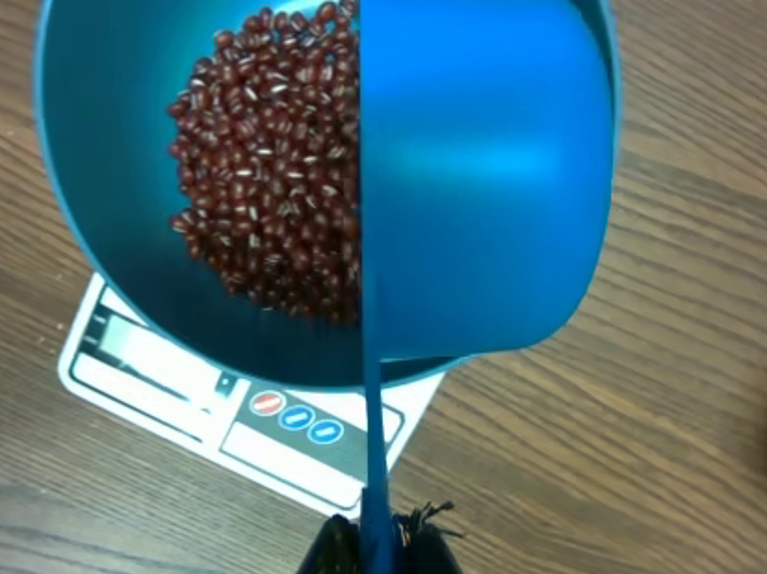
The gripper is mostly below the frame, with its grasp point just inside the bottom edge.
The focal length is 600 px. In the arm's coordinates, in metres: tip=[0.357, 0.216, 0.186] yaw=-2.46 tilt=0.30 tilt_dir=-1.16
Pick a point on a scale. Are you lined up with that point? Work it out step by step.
Scale: at (281, 433)
Where the gripper would land: (365, 350)
Offset right in the image ≈ -0.038 m
Offset up in the image ≈ -0.035 m
Image right, in the arm's axes = (cos(yaw), sin(yaw)) = (cos(-2.46), sin(-2.46)) = (-0.777, -0.630)
Image up, in the arm's axes = (-sin(yaw), cos(yaw)) = (0.630, -0.777)
Move = offset right * image right + offset up * image up = -0.038 * (-0.777, -0.630) + (-0.035) * (0.630, -0.777) = (0.007, 0.051) m
Target = tip + move = (0.357, 0.216) + (0.007, 0.051) = (0.364, 0.267) m
Distance to move = sqrt(0.007^2 + 0.051^2) = 0.051 m
Lined up (within 0.02 m)? 0.051 >= 0.02, so no
